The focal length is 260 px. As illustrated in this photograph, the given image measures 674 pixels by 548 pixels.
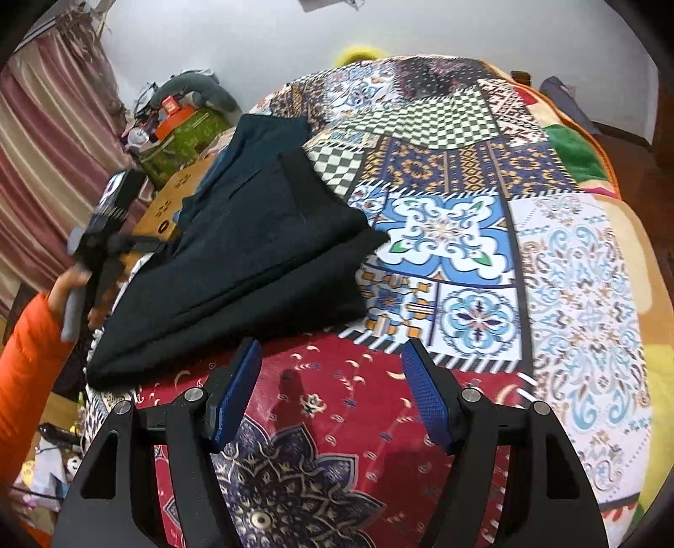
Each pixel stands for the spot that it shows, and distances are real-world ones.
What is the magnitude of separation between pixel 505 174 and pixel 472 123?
162 millimetres

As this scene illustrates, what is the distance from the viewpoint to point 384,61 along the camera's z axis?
545 mm

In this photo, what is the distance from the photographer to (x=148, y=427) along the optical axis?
5.8 centimetres

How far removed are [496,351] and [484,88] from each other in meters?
0.502

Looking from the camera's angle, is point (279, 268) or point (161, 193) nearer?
point (279, 268)

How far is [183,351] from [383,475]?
14.0cm

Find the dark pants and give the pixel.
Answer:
(252, 274)

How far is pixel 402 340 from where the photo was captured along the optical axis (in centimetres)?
16.3

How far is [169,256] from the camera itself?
255 mm

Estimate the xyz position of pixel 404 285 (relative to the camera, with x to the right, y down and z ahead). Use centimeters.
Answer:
(5.7, 0.5, 19.6)

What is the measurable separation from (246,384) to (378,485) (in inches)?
3.42

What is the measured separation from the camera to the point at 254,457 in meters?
0.113

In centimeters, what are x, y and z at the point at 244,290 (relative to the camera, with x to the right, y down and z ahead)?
(-5.4, 0.7, 16.1)

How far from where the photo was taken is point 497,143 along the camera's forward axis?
0.275 m

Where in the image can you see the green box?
[185, 130]

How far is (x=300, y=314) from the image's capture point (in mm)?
162

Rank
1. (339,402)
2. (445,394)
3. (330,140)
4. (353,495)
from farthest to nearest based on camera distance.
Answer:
(330,140) → (339,402) → (353,495) → (445,394)

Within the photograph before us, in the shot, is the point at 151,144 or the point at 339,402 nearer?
the point at 339,402

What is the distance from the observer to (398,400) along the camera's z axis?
0.134 metres
